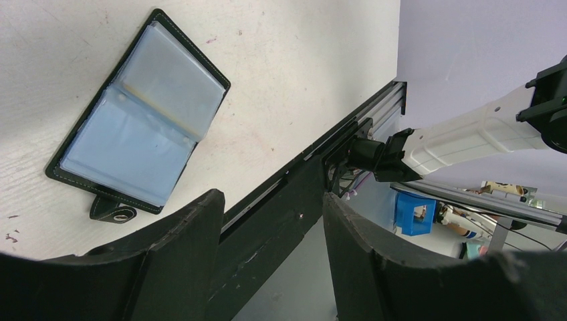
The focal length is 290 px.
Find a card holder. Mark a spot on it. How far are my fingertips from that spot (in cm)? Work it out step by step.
Where the fingertips would meet: pixel (271, 197), depth: about 14.9 cm
Card holder: pixel (121, 157), depth: about 24.1 cm
Ahead = object depth - fingertip depth = 24.1 - 14.9 = 9.2 cm
Right of the fingertips: about -12.9 cm
Down from the fingertips: about -2.2 cm
Straight-line distance = sqrt(ahead^2 + right^2 + down^2) = sqrt(9.2^2 + (-12.9)^2 + (-2.2)^2) = 16.0 cm
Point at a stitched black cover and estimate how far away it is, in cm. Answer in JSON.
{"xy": [55, 173], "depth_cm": 21.1}
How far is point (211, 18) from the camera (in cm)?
28.5
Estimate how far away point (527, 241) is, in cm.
72.5
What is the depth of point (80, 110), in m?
0.218
